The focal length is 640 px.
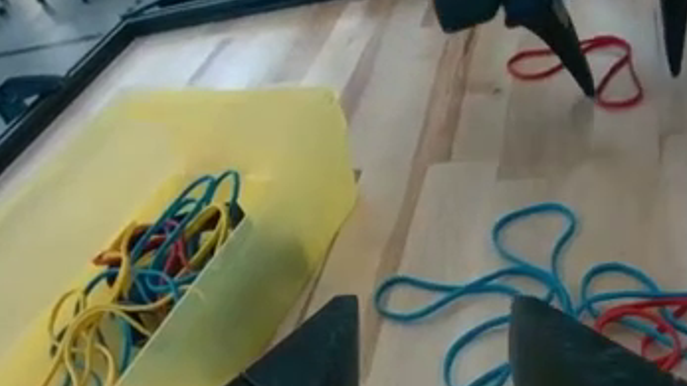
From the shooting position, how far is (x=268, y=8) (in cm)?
68.0

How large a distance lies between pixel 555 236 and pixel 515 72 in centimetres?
16.5

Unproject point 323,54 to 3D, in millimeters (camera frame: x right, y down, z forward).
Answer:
(-16, -119, 561)

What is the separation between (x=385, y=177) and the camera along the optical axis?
39.6 centimetres

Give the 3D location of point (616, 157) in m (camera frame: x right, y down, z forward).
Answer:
(0.150, -0.019, 0.343)

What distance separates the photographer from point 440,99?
44.4cm

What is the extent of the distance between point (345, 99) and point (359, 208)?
13.2 cm

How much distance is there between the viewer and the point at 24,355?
0.380m

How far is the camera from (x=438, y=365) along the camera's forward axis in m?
0.280

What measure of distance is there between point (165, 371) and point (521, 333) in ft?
0.658

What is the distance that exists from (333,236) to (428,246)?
0.058 metres

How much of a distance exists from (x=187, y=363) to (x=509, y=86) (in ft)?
0.911

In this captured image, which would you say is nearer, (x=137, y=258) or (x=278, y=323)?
(x=278, y=323)

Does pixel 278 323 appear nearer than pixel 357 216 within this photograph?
Yes

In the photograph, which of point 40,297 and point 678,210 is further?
point 40,297

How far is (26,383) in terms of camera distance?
359 mm

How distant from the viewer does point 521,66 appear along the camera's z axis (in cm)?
44.4

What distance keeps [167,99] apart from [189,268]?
5.48 inches

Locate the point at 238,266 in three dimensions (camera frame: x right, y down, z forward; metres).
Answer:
(-0.047, 0.034, 0.296)

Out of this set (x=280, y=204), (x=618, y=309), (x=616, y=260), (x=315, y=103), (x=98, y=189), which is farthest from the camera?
(x=98, y=189)

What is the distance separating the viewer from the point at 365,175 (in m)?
0.405

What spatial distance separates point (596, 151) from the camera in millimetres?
352

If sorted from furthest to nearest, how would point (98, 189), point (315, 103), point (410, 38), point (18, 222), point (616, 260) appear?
point (410, 38), point (98, 189), point (18, 222), point (315, 103), point (616, 260)
